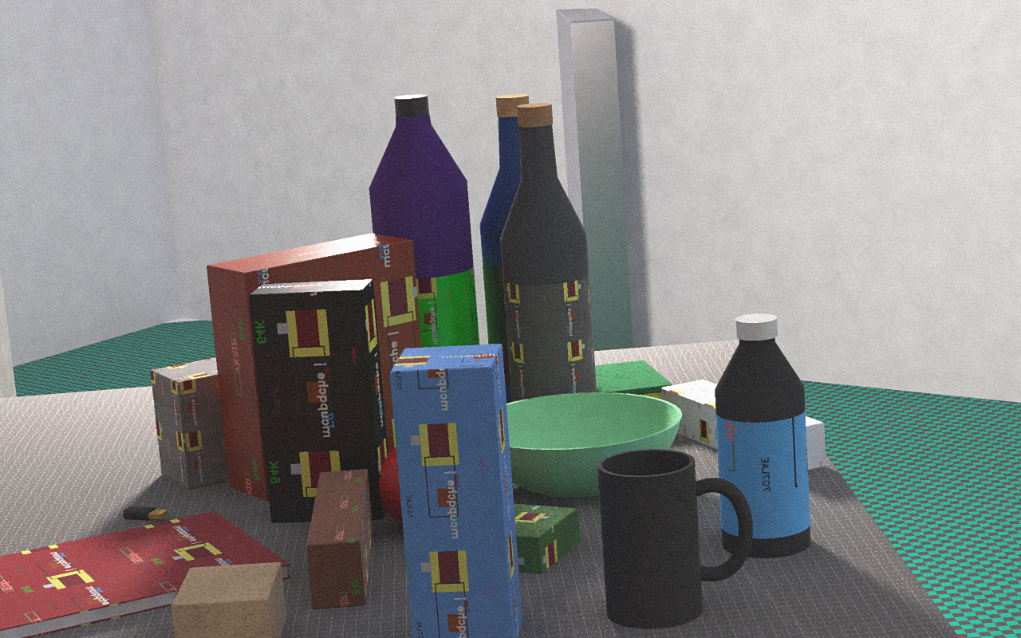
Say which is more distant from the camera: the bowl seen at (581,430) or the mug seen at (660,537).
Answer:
The bowl.
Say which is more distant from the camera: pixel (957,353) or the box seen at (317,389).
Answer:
Pixel (957,353).
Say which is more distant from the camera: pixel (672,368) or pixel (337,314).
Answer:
Pixel (672,368).
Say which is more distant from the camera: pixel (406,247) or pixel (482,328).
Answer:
Pixel (482,328).
